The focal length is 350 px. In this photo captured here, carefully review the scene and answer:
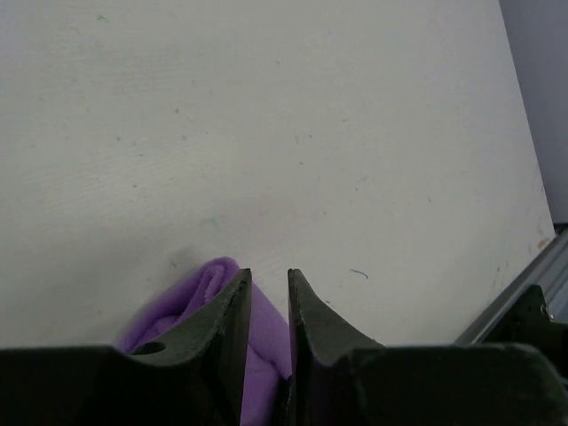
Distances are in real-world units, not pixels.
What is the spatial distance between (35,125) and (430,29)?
428 mm

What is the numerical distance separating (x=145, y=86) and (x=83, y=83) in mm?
36

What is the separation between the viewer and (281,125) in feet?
0.938

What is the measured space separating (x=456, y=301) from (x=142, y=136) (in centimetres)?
37.4

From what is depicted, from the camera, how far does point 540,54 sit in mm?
554

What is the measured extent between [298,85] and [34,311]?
24.8cm

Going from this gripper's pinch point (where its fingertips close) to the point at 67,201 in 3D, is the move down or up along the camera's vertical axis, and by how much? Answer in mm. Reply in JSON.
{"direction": "up", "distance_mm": 33}

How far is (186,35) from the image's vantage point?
0.247m

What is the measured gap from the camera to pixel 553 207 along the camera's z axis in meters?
0.621

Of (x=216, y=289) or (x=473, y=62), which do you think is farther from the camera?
(x=473, y=62)

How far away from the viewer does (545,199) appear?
566 millimetres

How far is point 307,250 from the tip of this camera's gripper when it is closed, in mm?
143

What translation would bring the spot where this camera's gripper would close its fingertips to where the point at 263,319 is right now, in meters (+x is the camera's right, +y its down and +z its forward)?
(-0.010, 0.046, 0.086)

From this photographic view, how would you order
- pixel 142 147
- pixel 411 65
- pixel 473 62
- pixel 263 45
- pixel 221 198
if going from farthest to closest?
1. pixel 473 62
2. pixel 411 65
3. pixel 263 45
4. pixel 221 198
5. pixel 142 147

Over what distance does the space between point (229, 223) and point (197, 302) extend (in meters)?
0.065

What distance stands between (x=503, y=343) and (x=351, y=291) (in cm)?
26.0

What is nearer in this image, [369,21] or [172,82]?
[172,82]

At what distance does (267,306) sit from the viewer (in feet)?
0.811

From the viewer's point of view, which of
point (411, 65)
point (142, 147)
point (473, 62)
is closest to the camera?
point (142, 147)

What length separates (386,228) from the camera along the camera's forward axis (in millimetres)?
345

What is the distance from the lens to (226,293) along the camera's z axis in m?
0.110

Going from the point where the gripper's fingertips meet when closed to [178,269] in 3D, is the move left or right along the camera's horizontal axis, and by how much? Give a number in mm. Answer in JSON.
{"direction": "left", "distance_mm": 66}

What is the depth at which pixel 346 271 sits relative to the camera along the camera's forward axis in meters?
0.312

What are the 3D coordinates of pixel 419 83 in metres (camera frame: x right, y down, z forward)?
(0.149, -0.152, 0.396)

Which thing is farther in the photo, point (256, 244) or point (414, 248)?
point (414, 248)

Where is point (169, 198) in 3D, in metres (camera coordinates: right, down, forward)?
(-0.081, -0.012, 0.231)

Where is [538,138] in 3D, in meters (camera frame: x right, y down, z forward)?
(0.435, -0.136, 0.598)
